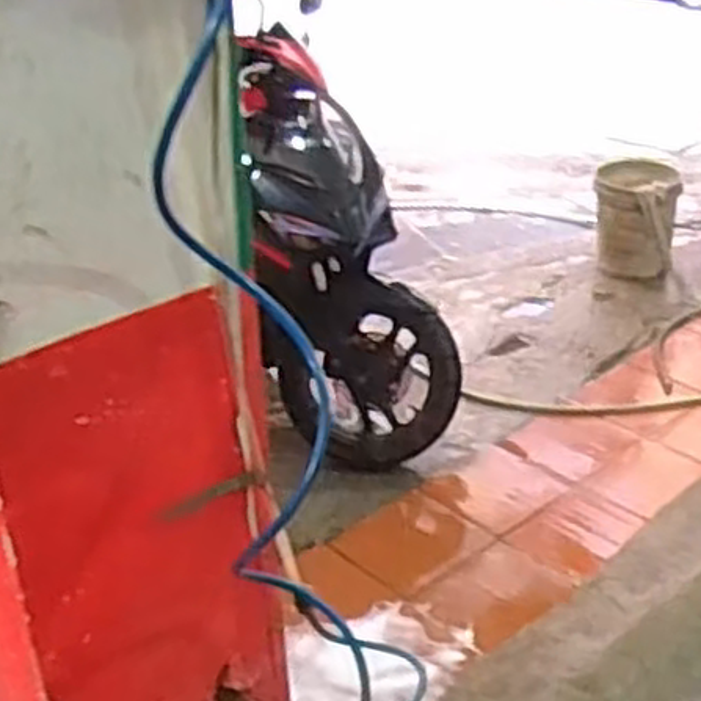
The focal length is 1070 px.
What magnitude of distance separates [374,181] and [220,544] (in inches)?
52.76

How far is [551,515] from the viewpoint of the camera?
2659 millimetres

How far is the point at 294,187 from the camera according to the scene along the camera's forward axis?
8.682 feet

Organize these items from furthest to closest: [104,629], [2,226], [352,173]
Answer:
[352,173], [104,629], [2,226]

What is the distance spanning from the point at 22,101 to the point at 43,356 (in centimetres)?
27.0

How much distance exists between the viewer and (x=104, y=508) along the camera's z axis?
1.253 meters

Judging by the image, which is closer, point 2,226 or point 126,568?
point 2,226

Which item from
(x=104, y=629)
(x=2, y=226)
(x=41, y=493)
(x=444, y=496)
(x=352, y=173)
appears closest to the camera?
(x=2, y=226)

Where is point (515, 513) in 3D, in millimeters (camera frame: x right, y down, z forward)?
(420, 416, 2705)

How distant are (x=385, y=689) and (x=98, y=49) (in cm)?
141.7

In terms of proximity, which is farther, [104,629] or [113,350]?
[104,629]

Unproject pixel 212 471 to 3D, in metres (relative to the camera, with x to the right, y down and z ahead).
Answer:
(-0.169, 0.149, 1.333)

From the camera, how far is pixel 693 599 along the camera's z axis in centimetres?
218.0

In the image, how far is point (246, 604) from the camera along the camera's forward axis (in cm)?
144.6

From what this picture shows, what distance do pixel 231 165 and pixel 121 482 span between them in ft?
1.274

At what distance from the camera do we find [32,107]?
1.005 m

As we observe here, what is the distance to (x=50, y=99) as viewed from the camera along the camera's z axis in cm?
101.8

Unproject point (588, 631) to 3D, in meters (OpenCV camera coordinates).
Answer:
(0.484, 0.570, 2.146)

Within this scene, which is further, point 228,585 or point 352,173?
point 352,173

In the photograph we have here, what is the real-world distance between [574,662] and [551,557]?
522mm

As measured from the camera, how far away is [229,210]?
47.32 inches

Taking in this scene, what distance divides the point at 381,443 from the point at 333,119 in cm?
83.9

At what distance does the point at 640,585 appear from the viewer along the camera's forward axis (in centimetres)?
227.7
